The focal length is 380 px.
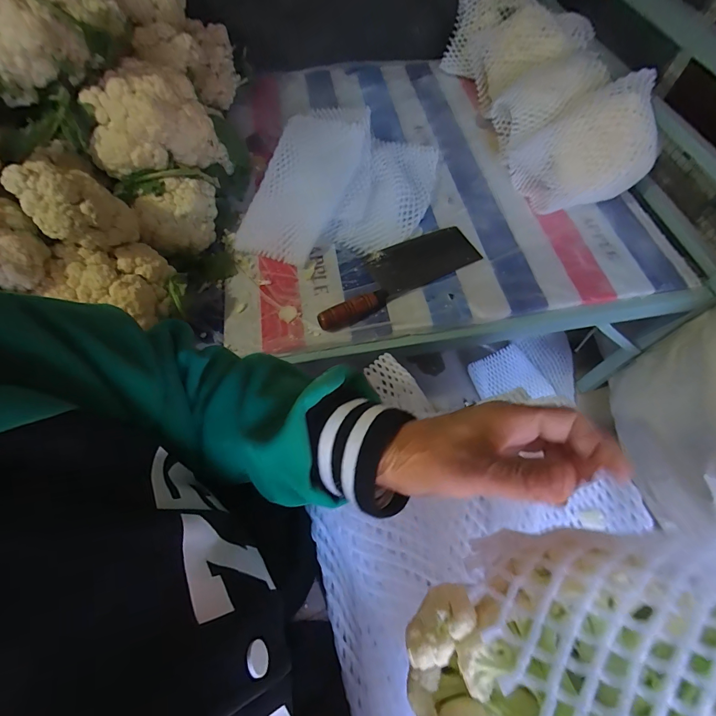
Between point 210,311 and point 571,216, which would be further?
point 571,216

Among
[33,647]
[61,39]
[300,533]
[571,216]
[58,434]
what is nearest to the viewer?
[33,647]

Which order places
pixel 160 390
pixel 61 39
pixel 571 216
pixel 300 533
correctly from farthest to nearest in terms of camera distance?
pixel 571 216
pixel 61 39
pixel 300 533
pixel 160 390

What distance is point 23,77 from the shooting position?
45.2 centimetres

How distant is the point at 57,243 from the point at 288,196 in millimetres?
335

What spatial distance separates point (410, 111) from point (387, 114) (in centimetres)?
4.9

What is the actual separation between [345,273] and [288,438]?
395 millimetres

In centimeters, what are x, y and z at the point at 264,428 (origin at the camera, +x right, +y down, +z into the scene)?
(-6.2, 4.6, 25.0)

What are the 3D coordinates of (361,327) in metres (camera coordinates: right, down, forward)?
(0.005, -0.044, 0.539)

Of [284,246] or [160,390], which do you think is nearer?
[160,390]

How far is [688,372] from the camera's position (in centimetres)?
62.8

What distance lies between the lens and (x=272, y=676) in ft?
0.677

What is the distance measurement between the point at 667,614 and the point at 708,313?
0.666 metres

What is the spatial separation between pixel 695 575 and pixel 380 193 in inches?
23.91

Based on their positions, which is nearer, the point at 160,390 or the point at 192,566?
the point at 192,566

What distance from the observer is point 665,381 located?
0.675m

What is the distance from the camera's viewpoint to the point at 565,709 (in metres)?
0.158

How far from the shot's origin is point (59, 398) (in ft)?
0.561

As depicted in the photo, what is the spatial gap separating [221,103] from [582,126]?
2.098 ft

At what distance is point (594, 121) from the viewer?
605mm

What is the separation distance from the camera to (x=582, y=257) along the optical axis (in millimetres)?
611

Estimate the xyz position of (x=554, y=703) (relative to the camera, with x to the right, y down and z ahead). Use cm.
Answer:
(8.2, 14.5, 15.9)

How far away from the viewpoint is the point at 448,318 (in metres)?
0.544
